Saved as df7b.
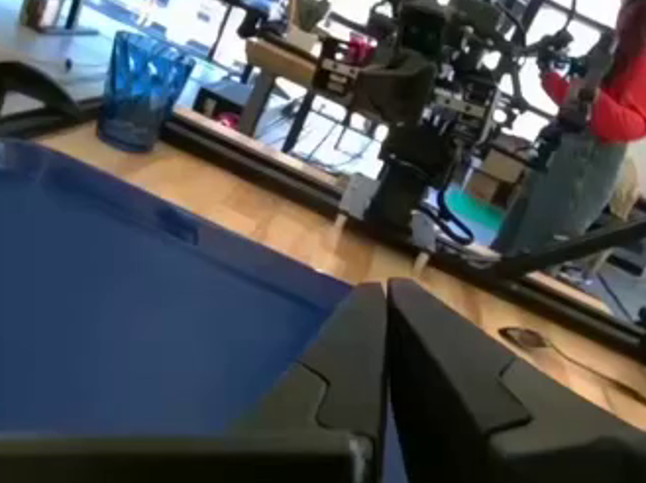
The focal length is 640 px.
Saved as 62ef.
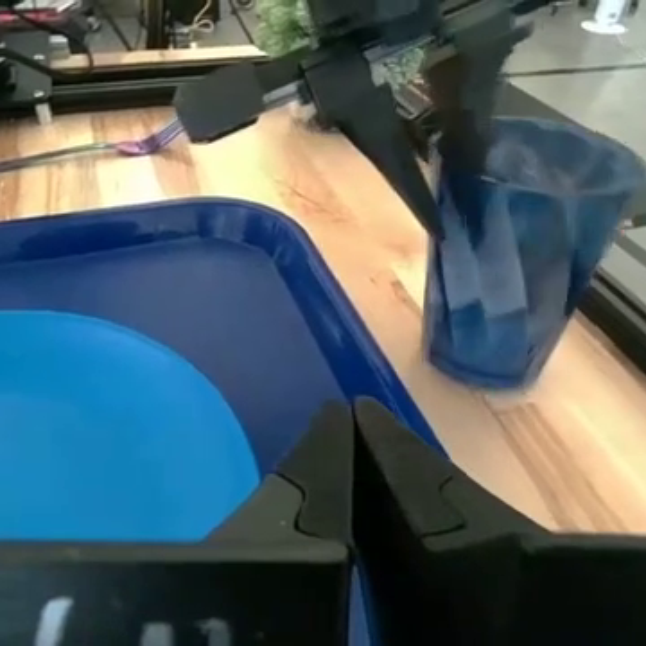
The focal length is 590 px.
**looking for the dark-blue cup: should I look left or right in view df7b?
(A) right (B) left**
(B)

